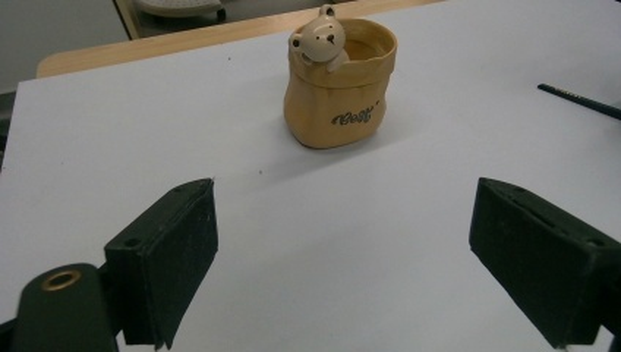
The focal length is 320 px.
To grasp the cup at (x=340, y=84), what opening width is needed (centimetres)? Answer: 7.4 centimetres.
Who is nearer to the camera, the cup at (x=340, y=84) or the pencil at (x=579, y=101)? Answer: The cup.
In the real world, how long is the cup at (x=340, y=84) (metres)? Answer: 0.104 metres.
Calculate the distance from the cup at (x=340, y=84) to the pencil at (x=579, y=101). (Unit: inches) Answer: 10.4 inches.
